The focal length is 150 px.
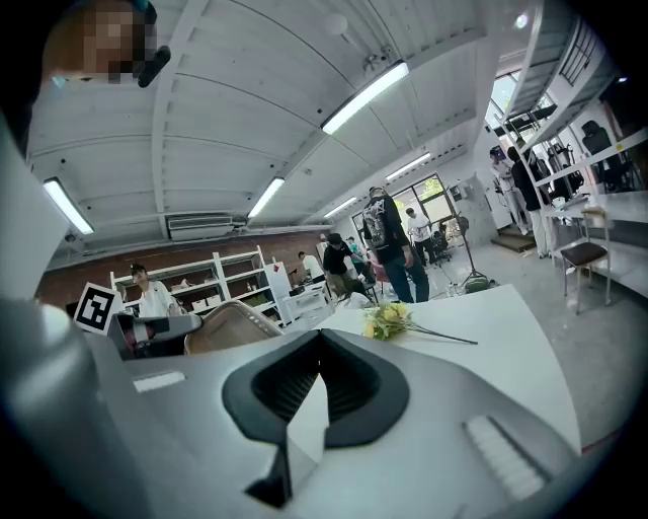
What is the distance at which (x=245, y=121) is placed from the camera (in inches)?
52.87

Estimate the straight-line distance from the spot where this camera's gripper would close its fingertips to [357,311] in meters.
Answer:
0.693

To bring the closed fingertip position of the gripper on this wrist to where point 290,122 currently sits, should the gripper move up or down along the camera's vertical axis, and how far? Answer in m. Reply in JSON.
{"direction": "up", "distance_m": 1.794}

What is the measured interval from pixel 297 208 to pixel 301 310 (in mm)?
3034

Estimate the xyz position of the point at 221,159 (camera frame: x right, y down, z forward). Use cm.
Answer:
(-141.3, -136.4, 171.9)

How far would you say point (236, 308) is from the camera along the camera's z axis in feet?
0.726

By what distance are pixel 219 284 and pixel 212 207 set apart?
5.273ft

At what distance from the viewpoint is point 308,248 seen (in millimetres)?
5093

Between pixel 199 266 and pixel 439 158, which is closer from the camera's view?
pixel 199 266

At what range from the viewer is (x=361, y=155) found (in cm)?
275.8

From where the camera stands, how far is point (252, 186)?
8.457 feet

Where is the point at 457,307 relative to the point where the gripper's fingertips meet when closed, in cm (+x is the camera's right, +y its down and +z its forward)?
(43.0, 10.6, 27.0)

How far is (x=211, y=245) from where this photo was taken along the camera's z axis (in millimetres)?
3253

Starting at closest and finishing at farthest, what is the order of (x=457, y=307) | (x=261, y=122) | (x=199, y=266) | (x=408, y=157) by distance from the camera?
(x=457, y=307), (x=261, y=122), (x=199, y=266), (x=408, y=157)

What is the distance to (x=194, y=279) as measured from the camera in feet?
9.100

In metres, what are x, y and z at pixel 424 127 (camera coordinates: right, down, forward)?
(2.054, -2.588, 2.174)

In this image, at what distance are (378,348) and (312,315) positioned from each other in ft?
10.601

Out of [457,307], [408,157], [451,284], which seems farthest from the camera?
[408,157]

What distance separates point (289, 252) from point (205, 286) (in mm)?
2555

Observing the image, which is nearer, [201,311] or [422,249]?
[201,311]

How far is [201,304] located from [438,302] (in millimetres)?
3302

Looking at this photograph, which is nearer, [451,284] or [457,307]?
[457,307]

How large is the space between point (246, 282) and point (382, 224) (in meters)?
3.271

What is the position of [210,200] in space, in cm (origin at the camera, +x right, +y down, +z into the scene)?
(-207.6, -105.1, 239.4)

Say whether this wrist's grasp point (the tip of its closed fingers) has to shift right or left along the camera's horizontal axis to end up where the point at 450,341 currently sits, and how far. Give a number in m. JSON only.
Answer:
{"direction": "right", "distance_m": 0.309}

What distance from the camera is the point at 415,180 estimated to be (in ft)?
12.614

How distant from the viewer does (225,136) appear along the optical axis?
141.0 centimetres
